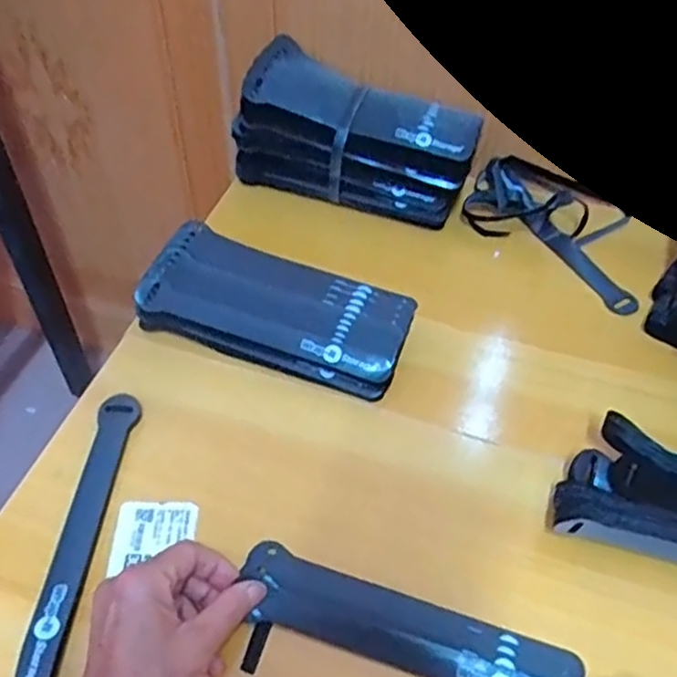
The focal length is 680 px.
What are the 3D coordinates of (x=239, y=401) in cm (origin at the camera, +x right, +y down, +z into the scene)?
(-7.2, 4.6, 49.7)

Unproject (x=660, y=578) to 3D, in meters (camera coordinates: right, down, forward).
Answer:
(0.202, 0.151, 0.430)

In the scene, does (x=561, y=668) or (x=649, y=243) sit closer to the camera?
(x=561, y=668)

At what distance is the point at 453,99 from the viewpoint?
61.2cm

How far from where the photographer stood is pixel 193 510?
437 mm

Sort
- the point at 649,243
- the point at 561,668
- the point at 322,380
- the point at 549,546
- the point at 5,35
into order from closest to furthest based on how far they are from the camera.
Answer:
the point at 561,668, the point at 549,546, the point at 322,380, the point at 649,243, the point at 5,35

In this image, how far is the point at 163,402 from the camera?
1.625 ft

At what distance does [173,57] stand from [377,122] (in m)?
0.252

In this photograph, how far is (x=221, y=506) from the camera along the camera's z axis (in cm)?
44.0

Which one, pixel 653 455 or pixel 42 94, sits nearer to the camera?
pixel 653 455

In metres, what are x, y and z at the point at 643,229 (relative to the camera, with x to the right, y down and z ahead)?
(0.281, -0.100, 0.630)

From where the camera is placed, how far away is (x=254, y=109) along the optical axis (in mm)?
590

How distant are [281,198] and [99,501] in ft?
1.122

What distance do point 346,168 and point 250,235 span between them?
0.126m

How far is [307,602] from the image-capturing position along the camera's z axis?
1.327 ft

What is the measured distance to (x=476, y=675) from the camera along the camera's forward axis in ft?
1.240

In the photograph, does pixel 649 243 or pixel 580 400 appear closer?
pixel 580 400

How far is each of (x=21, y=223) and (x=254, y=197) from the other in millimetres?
379

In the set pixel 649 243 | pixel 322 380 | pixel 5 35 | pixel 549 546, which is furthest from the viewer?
pixel 5 35

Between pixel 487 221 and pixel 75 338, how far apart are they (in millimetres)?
675

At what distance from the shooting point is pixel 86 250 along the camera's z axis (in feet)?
3.178

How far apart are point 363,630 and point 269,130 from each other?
41.7 centimetres

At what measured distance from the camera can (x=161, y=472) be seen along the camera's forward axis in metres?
0.459
